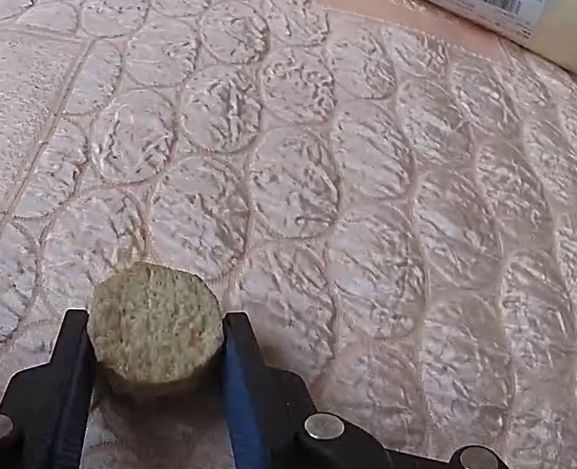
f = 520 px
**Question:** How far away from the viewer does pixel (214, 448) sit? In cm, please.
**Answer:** Looking through the camera, pixel (214, 448) is about 11.7 centimetres away.

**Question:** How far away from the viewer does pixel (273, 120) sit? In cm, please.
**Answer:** Looking through the camera, pixel (273, 120) is about 18.1 centimetres away.

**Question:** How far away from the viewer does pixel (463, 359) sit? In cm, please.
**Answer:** Looking through the camera, pixel (463, 359) is about 14.0 centimetres away.

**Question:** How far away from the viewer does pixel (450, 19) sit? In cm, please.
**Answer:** Looking through the camera, pixel (450, 19) is about 23.7 centimetres away.

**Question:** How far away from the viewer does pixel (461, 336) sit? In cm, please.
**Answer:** Looking through the camera, pixel (461, 336) is about 14.5 centimetres away.

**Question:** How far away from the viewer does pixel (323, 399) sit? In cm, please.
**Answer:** Looking through the camera, pixel (323, 399) is about 12.9 centimetres away.

